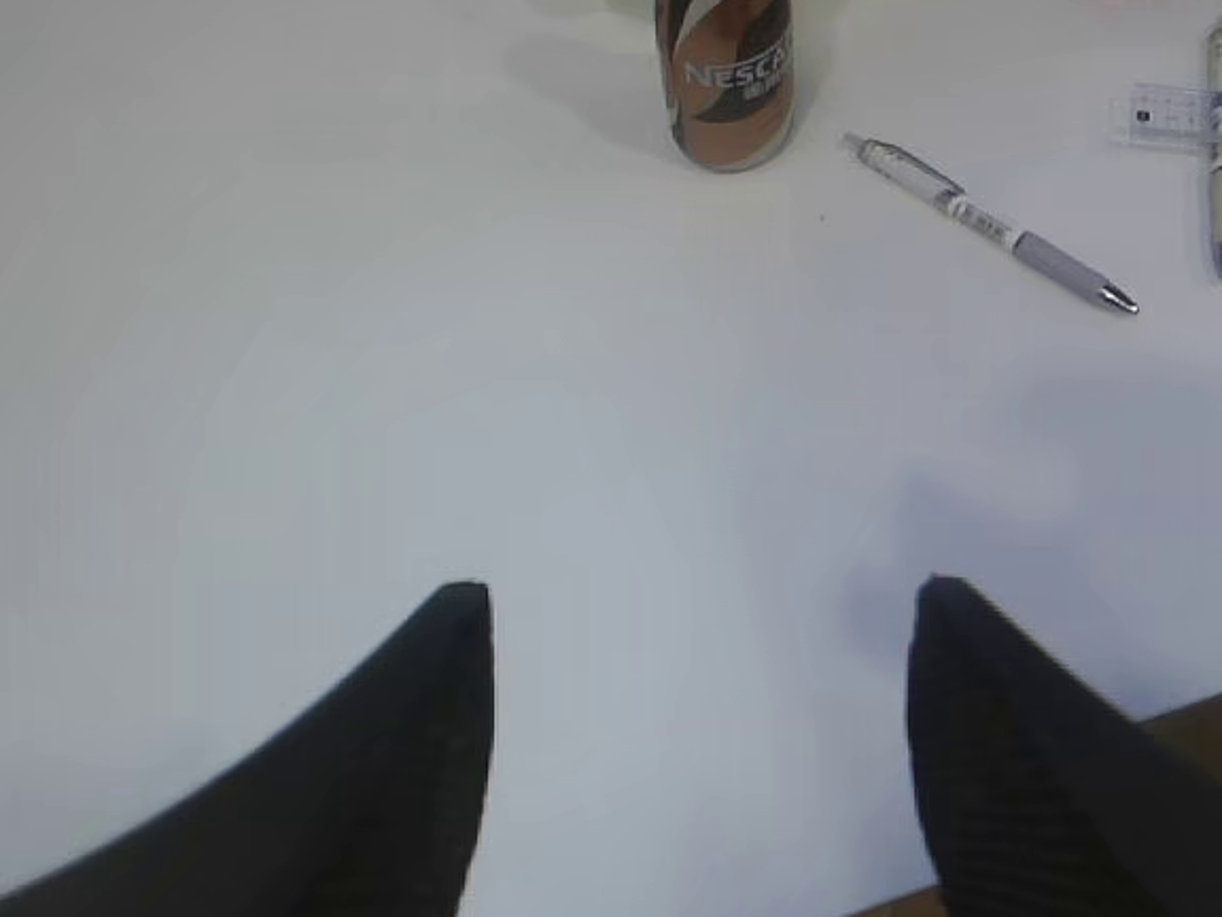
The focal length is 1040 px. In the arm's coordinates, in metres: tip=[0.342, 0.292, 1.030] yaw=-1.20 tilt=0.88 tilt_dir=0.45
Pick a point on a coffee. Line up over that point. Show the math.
Coffee: pixel (724, 35)
Going straight down, the gripper lands at: (754, 861)
Gap right in the picture ≈ -0.003 m
Gap up in the picture ≈ 0.290 m
Picture right, in the arm's axes = (cos(yaw), sin(yaw)) = (cos(-1.20), sin(-1.20)) = (0.362, -0.932)
Picture up, in the arm's axes = (-sin(yaw), cos(yaw)) = (0.932, 0.362)
Move = gap right × picture right + gap up × picture up = -0.003 × (0.362, -0.932) + 0.290 × (0.932, 0.362) = (0.269, 0.108) m
Target = tip + move = (0.342, 0.292) + (0.269, 0.108) = (0.611, 0.400) m
Length of the move = √(0.269² + 0.108²) = 0.290 m
Lined up to begin with (within 0.02 m)? 0.290 ≥ 0.02, so no
